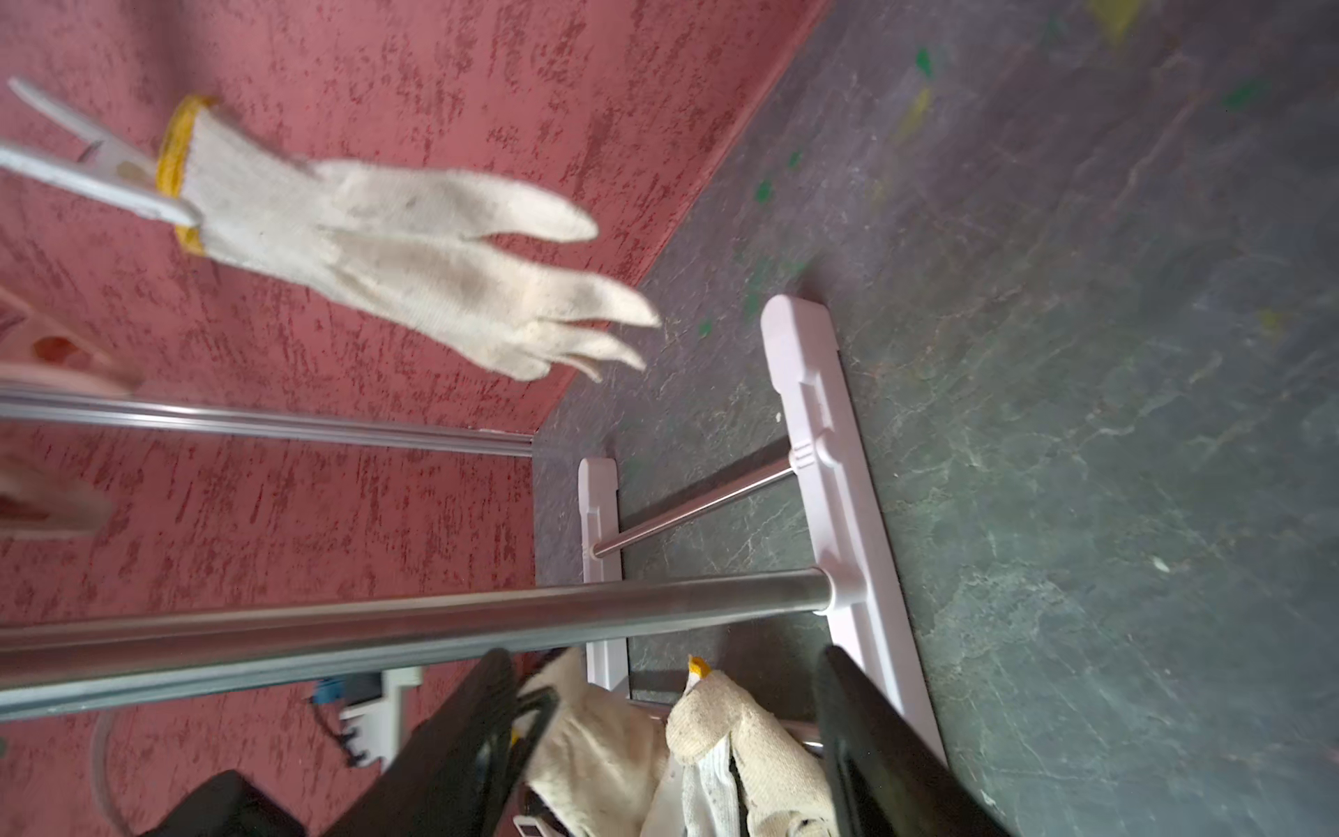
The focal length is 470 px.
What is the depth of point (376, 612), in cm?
16.2
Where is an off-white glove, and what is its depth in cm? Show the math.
Position in the image: (374, 234)
Endpoints: (384, 317), (432, 170)
Size in the image = sqrt((432 - 384)^2 + (317 - 170)^2) = 155 px
True size ≈ 7.3 cm
Distance from the camera = focal length * true size / size in the image = 470 * 7.3 / 155 = 22.1 cm
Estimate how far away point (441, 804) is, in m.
0.068
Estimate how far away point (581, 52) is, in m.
0.422
